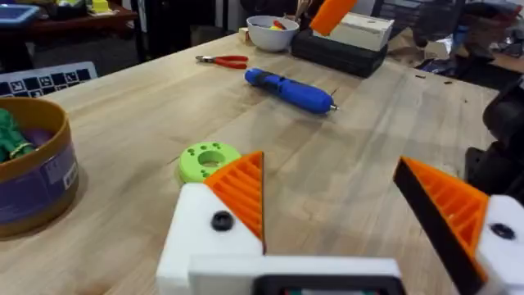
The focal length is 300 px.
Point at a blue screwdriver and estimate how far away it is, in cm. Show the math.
Pixel: (291, 88)
Endpoints: (244, 77), (337, 107)
Size in the image = sqrt((337 - 244)^2 + (107 - 77)^2) = 98 px
Actual size ≈ 21.3 cm
Depth = focal length * actual size / size in the image = 300 * 21.3 / 98 = 65.2 cm
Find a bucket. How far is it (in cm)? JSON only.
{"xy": [33, 164], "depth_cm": 28.2}
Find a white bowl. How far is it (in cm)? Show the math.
Pixel: (271, 31)
Endpoints: (249, 34), (295, 34)
Size in the image = 295 - 249 = 46 px
Actual size ≈ 13.0 cm
Depth = focal length * actual size / size in the image = 300 * 13.0 / 46 = 84.8 cm
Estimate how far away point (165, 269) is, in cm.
10.5
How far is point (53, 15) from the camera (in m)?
1.292
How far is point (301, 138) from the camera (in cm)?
51.5
